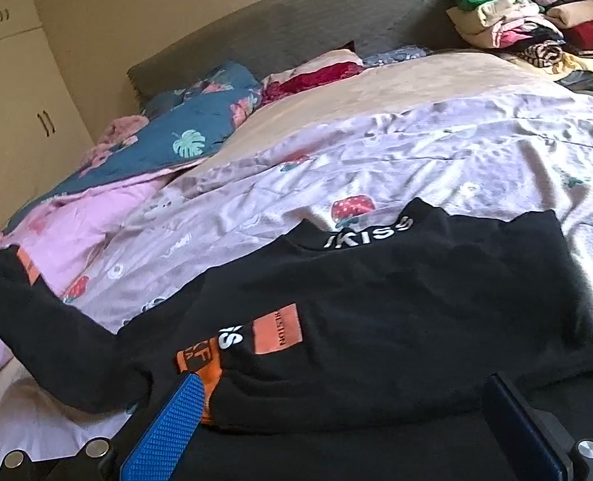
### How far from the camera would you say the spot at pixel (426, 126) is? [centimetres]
56.9

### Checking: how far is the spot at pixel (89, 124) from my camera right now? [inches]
95.3

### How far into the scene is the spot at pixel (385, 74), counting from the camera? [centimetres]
127.7

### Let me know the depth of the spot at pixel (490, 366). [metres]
0.180

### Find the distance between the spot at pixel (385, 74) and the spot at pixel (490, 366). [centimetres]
136.3

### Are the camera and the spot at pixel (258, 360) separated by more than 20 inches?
No

